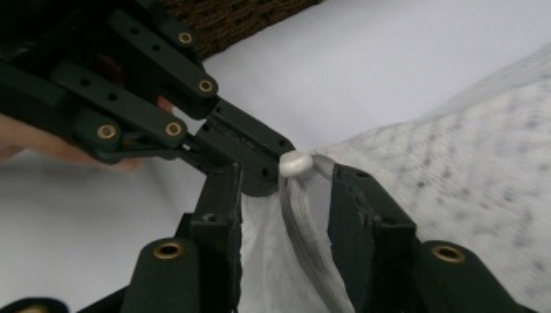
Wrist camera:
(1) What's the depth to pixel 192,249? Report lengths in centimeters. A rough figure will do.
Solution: Estimated at 7 centimeters.
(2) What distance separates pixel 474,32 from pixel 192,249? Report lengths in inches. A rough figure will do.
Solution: ~11 inches
